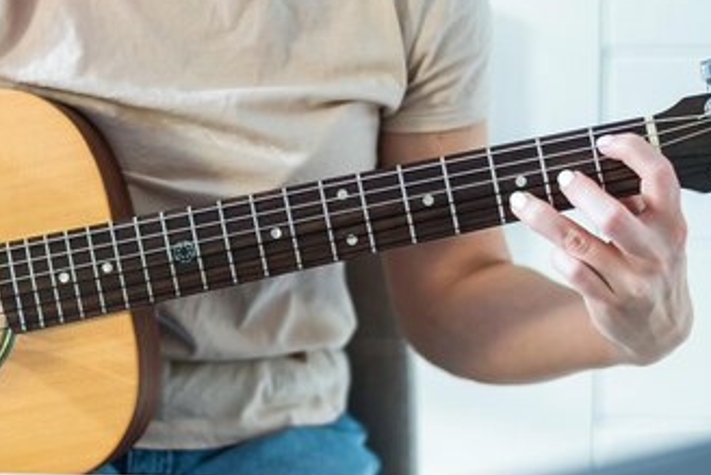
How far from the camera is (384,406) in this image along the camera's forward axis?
1387 millimetres

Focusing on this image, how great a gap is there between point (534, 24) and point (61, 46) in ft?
2.35

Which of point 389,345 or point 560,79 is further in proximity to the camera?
point 560,79

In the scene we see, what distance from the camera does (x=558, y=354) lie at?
50.5 inches

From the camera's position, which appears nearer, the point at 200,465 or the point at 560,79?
the point at 200,465

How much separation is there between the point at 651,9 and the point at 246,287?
28.0 inches

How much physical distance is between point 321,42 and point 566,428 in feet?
2.81

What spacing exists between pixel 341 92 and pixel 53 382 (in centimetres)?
31

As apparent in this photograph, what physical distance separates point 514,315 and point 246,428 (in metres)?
0.22

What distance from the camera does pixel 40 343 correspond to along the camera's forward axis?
1209mm

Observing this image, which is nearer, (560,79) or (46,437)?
(46,437)

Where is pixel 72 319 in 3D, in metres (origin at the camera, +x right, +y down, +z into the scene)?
(-0.20, 0.06, 1.21)

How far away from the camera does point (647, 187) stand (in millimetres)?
1063

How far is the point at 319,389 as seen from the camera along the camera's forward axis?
4.32 feet

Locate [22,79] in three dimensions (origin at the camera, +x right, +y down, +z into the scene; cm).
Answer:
(-25, -12, 126)

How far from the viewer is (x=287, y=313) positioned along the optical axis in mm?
1312

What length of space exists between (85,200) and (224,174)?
0.12 meters

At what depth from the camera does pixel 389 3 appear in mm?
1272

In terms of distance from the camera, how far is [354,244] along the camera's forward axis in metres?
1.19

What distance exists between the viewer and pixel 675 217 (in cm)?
108

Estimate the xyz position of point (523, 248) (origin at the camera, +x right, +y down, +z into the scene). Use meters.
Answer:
(0.19, 0.01, 1.92)
